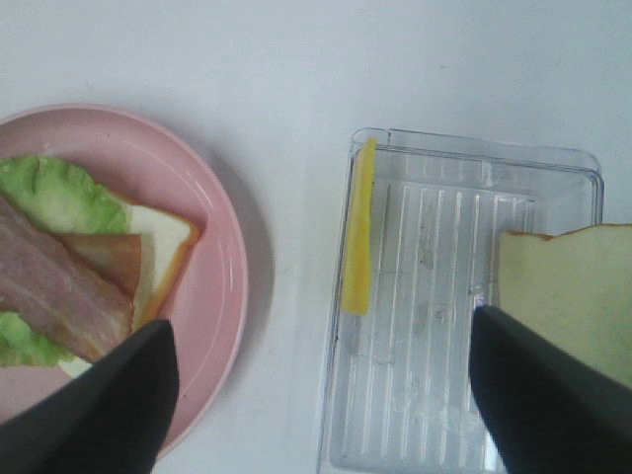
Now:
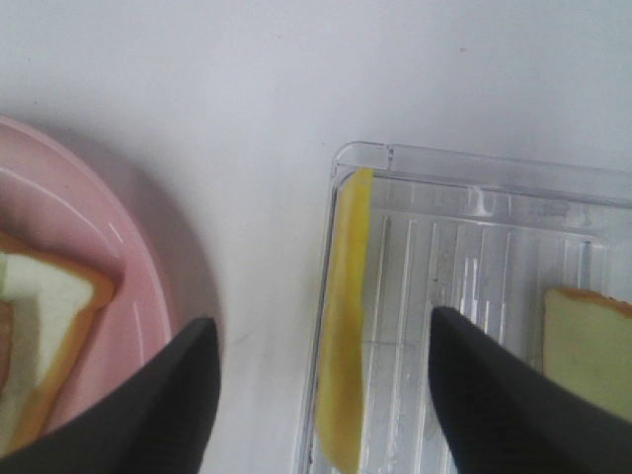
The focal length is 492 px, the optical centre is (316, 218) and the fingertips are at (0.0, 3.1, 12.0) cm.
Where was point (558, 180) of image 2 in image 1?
[511, 152]
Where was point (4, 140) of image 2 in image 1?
[126, 128]
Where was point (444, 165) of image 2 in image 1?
[426, 142]
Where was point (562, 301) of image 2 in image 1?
[511, 238]
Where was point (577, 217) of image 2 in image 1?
[524, 181]
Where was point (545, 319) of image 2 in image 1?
[499, 252]
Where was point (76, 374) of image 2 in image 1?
[175, 289]
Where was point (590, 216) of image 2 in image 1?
[533, 179]
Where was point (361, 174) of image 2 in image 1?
[370, 142]
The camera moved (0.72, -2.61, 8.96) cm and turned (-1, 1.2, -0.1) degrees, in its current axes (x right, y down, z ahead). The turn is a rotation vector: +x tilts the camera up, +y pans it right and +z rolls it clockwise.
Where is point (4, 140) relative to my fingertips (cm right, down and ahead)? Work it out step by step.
In image 1: (126, 128)
Lens distortion: small
Without the rotation = (126, 128) rotated by (1, -1.2, 0.1) degrees = (114, 118)
Disparity in x = 114 - 4 = 110 px
Pixels from centre = 114 - 316 = -202 px
Depth = (focal length * move right - pixels from centre * move ahead) / disparity = (492 * 0.72 - (-202) * 8.96) / 110 = (354.24 - (-1809.92)) / 110 = 2164.16 / 110 = 19.7 cm
Right of the camera = (x - centre x) * depth / focal length = (4 - 316) * 19.7 / 492 = -12.5 cm
Down from the camera = (y - centre y) * depth / focal length = (140 - 218) * 19.7 / 492 = -3.1 cm
Offset = (right, down, depth) - fingertips = (-12.5, -3.1, 19.7) - (0.0, 3.1, 12.0) = (-12.5, -6.2, 7.7) cm
Is that point where the fingertips would close? no
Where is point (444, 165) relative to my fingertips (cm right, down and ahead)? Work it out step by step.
In image 1: (426, 142)
Lens distortion: small
Without the rotation = (426, 142) rotated by (1, -1.2, 0.1) degrees = (416, 134)
Disparity in y = 134 - 165 = -31 px
Pixels from centre = 134 - 218 = -84 px
Depth = (focal length * move down - pixels from centre * move ahead) / disparity = (492 * (-2.61) - (-84) * 8.96) / (-31) = (-1284.12 - (-752.64)) / (-31) = -531.48 / (-31) = 17.1 cm
Right of the camera = (x - centre x) * depth / focal length = (444 - 316) * 17.1 / 492 = 4.4 cm
Down from the camera = (y - centre y) * depth / focal length = (165 - 218) * 17.1 / 492 = -1.8 cm
Offset = (right, down, depth) - fingertips = (4.4, -1.8, 17.1) - (0.0, 3.1, 12.0) = (4.4, -4.9, 5.1) cm
Is that point where the fingertips would close? no
